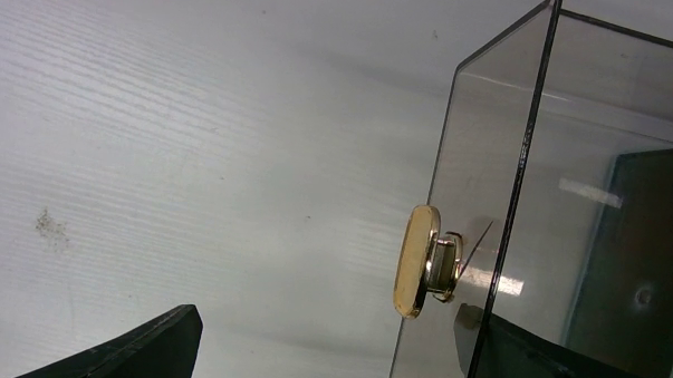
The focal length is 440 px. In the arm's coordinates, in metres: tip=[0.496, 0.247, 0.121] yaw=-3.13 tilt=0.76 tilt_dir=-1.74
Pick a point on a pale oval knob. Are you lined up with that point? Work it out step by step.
Pale oval knob: pixel (428, 265)
Spot straight below the gripper: (298, 268)
Error right in the picture ≈ 0.031 m
Error up in the picture ≈ 0.018 m
Picture right, in the arm's axes = (cos(yaw), sin(yaw)) = (cos(-3.13), sin(-3.13)) = (-1.000, -0.012)
Picture up, in the arm's axes = (-sin(yaw), cos(yaw)) = (0.012, -1.000)
Move = error right × picture right + error up × picture up = 0.031 × (-1.000, -0.012) + 0.018 × (0.012, -1.000) = (-0.031, -0.018) m
Target = tip + move = (0.496, 0.247) + (-0.031, -0.018) = (0.465, 0.229) m
Length of the move = √((-0.031)² + (-0.018)²) = 0.036 m
Lined up (within 0.02 m)? 0.036 ≥ 0.02, so no
